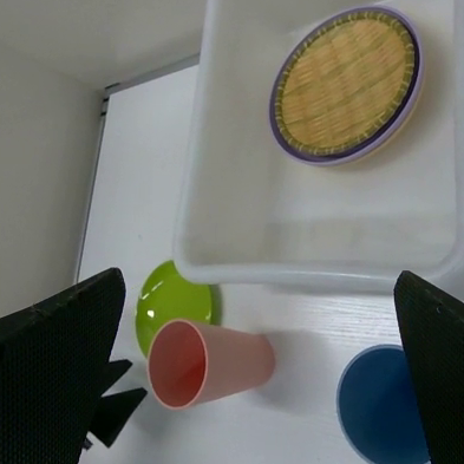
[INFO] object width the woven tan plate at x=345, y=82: 182 mm
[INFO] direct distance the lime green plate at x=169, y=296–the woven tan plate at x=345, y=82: 379 mm
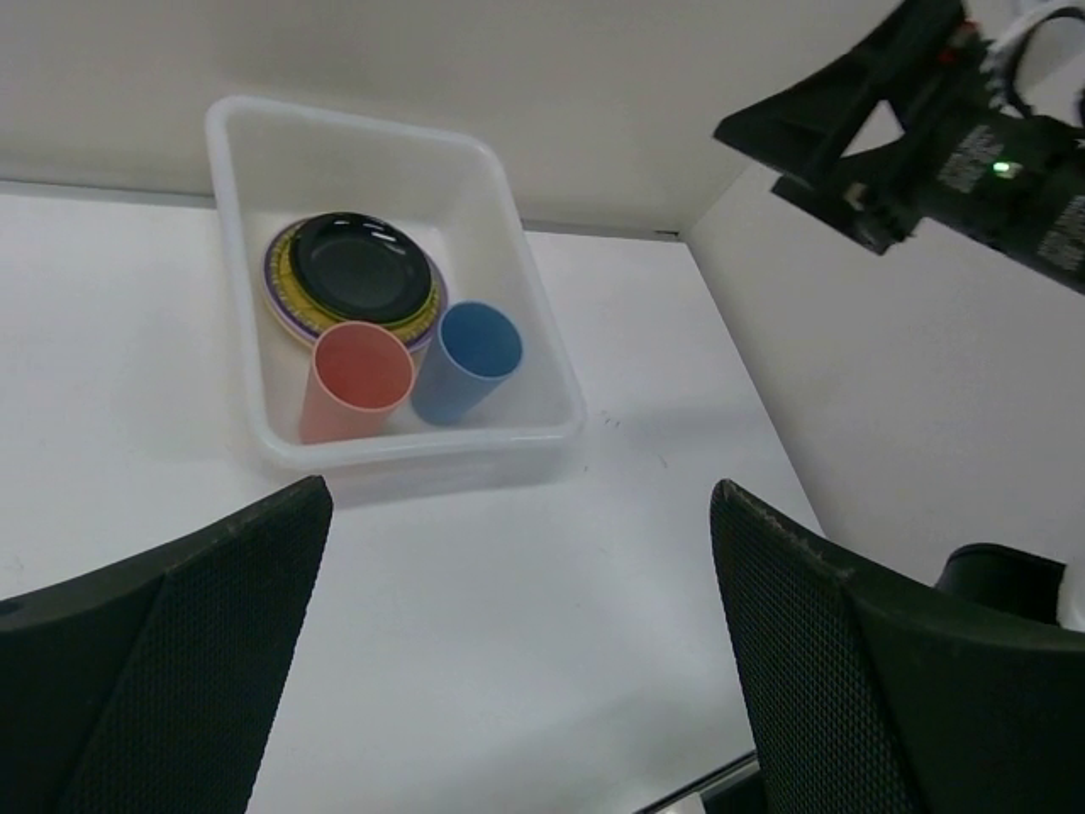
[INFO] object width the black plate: 147 mm
